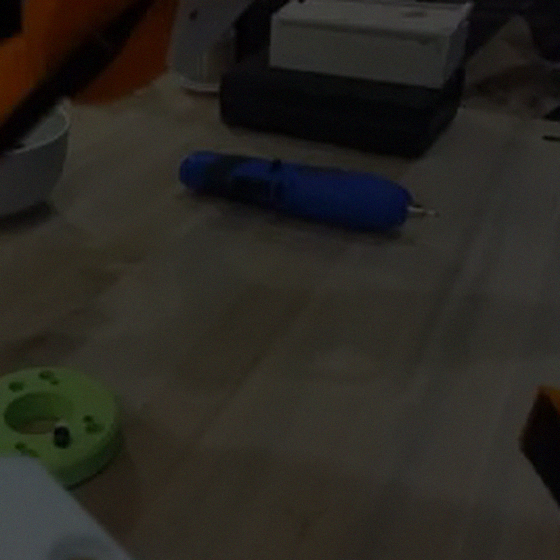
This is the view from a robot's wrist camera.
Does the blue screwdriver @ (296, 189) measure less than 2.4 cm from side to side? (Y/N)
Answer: N
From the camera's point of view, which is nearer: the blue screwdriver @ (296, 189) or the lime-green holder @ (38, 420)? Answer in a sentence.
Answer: In the depth comparison of the blue screwdriver @ (296, 189) and the lime-green holder @ (38, 420), the closer one is the lime-green holder.
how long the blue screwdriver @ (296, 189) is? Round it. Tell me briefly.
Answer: The length of the blue screwdriver @ (296, 189) is about 21 cm.
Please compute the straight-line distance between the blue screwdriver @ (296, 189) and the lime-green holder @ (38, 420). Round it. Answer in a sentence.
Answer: The blue screwdriver @ (296, 189) and the lime-green holder @ (38, 420) are 33 cm apart.
